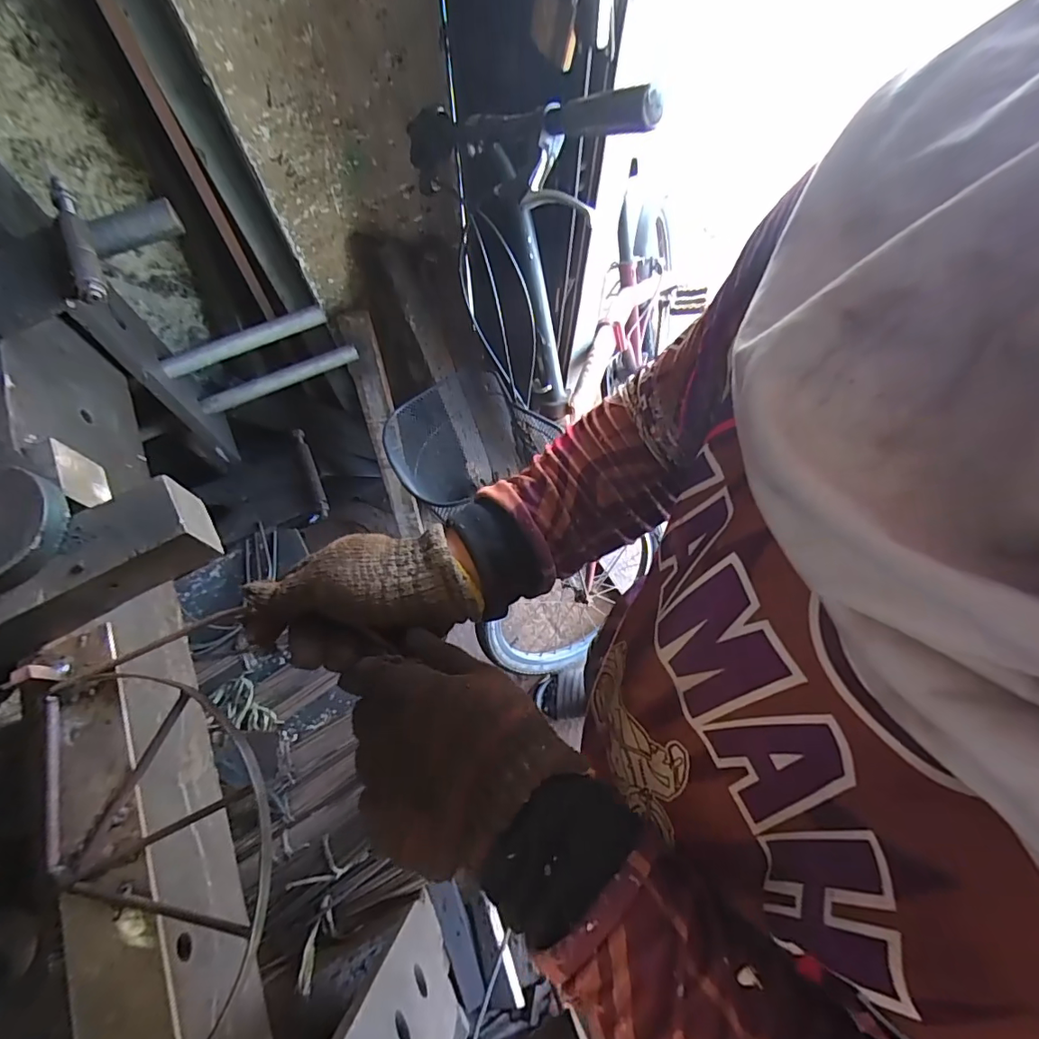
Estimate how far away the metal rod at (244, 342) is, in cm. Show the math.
Edge pixels: (164, 371), (324, 311)
True span ≈ 24.4 cm
Span in the image = sqrt((324 - 164)^2 + (371 - 311)^2) = 171 px
Focal length ≈ 510 px
Depth = focal length * true span / span in the image = 510 * 24.4 / 171 = 72.8 cm
